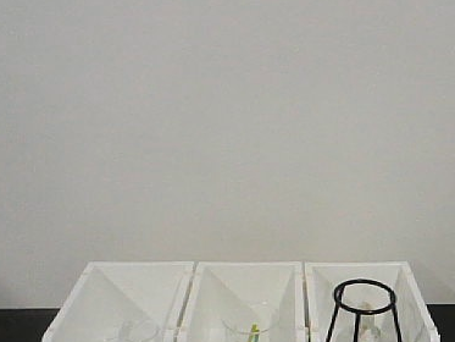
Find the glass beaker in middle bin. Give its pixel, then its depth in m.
(239, 325), 0.906 m
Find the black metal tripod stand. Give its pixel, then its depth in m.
(338, 292), 0.889 m
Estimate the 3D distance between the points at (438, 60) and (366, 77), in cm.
10.2
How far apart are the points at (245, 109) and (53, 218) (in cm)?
34.5
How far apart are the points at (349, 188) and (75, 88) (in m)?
0.42
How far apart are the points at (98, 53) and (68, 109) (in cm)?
9.4
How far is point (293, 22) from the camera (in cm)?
80.7
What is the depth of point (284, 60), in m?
0.83
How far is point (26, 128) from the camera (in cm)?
86.9
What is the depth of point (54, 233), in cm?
93.5
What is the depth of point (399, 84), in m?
0.84
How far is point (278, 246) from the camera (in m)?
0.94
